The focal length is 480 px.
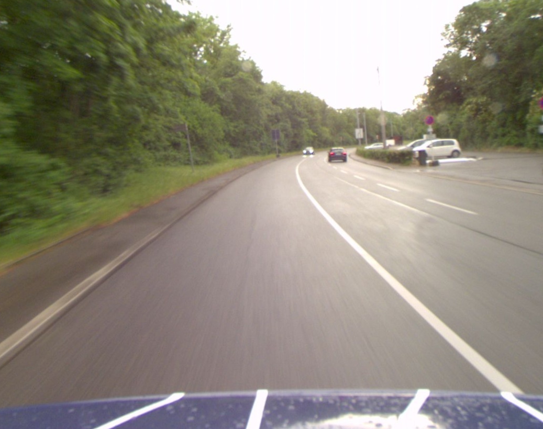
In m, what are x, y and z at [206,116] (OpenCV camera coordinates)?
(-5.01, -7.55, 35.73)

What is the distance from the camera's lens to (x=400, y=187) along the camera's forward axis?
18.8 meters

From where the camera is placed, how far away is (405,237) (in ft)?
28.8

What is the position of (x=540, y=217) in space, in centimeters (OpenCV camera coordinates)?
(595, 2, 1078)

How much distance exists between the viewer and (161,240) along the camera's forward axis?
8980 millimetres

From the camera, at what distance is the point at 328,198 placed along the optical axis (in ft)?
52.2

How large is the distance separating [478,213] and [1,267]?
32.6 ft

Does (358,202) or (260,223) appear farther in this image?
(358,202)

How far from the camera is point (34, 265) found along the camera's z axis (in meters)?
7.13

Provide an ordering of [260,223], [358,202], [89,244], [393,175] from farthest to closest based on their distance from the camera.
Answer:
1. [393,175]
2. [358,202]
3. [260,223]
4. [89,244]

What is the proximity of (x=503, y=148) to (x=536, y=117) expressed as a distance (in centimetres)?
903

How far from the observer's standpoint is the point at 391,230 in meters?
9.70

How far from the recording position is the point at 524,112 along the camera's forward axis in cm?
4662

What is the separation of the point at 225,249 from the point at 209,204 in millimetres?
6679

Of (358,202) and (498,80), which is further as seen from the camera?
(498,80)

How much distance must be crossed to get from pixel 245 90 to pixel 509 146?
26.5 metres

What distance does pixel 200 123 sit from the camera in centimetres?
3576

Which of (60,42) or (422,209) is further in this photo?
(422,209)

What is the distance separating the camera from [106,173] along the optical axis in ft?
46.6

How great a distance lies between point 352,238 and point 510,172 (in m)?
16.9

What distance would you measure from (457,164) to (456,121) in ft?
110

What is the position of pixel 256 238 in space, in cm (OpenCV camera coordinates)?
(-29, 41, 910)

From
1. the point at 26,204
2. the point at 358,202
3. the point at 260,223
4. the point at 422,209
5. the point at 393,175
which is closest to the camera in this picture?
the point at 26,204
